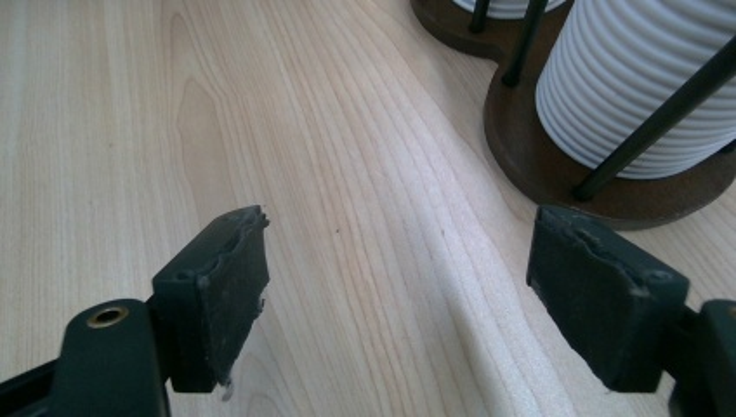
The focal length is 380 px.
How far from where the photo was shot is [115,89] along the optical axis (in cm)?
22.1

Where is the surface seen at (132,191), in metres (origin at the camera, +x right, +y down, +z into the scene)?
(-0.120, -0.008, 0.191)

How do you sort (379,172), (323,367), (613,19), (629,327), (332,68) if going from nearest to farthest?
(629,327) → (613,19) → (323,367) → (379,172) → (332,68)

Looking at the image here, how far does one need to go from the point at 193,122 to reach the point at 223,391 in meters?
0.14

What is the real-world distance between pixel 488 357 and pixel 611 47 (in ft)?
0.38

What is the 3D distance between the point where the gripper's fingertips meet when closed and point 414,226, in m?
0.06

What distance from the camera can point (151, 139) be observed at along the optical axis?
203 millimetres

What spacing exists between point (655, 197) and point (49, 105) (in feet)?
1.04

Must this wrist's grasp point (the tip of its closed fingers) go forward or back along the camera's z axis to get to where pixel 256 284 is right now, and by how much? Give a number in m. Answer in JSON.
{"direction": "back", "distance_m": 0.022}

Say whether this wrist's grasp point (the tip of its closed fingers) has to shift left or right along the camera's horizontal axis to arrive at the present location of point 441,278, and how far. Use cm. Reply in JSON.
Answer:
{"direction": "right", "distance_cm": 2.3}

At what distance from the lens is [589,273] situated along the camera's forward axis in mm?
75

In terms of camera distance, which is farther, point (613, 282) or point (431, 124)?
point (431, 124)

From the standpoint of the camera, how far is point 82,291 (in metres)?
0.17

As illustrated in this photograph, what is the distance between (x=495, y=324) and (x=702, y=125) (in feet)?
0.32

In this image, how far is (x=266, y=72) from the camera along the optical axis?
215 mm

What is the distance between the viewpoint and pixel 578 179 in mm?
158

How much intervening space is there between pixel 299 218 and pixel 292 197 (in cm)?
1.2

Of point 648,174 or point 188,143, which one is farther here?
point 188,143

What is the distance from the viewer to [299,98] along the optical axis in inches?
8.06

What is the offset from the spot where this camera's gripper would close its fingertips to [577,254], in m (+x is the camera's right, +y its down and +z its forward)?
(0.035, 0.003, -0.034)

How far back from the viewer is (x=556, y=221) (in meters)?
0.09

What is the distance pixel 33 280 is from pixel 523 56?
248 millimetres

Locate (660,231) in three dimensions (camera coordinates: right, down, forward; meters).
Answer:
(0.124, 0.010, 0.158)

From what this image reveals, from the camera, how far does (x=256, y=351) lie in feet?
0.51

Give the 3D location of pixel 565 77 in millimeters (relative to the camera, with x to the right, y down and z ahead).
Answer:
(78, -51, 147)

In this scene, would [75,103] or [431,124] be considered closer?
[431,124]

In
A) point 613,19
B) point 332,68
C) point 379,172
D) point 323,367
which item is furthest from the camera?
point 332,68
